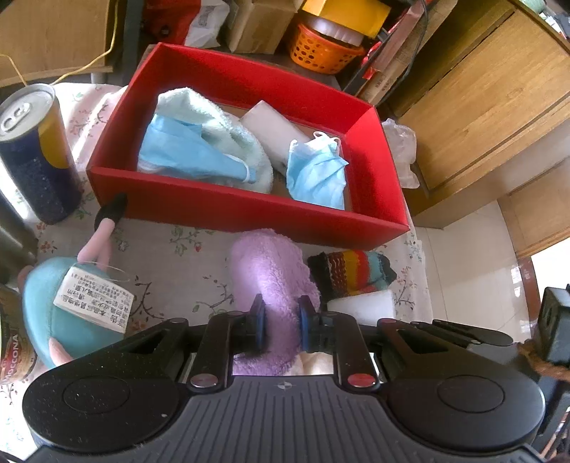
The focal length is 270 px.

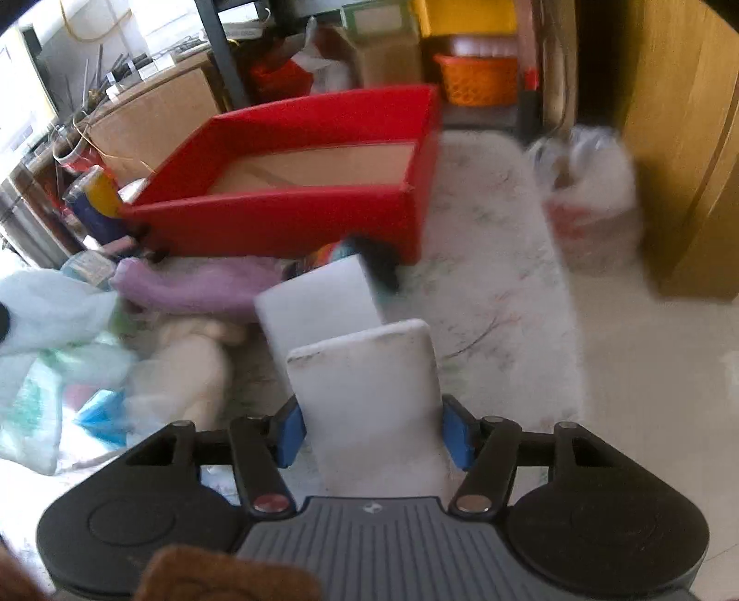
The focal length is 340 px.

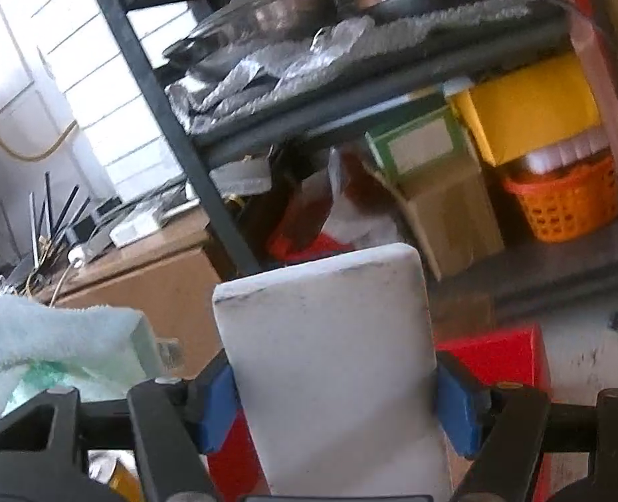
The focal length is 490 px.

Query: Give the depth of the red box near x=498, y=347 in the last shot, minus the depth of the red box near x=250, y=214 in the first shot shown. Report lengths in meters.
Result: 0.153 meters
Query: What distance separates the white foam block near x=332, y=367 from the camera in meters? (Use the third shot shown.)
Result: Around 0.115 meters
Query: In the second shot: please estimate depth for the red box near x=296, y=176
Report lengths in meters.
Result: Around 0.334 meters
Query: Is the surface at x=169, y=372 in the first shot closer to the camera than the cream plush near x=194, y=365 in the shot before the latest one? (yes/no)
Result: Yes
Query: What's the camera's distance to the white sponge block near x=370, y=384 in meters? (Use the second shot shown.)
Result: Around 0.113 meters
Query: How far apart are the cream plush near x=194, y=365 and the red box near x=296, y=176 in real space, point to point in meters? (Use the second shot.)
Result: Around 0.242 meters
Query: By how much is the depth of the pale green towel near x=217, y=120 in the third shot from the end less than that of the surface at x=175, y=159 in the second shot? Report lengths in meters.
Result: 0.091 meters
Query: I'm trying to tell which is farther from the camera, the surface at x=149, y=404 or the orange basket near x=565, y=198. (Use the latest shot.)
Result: The orange basket near x=565, y=198
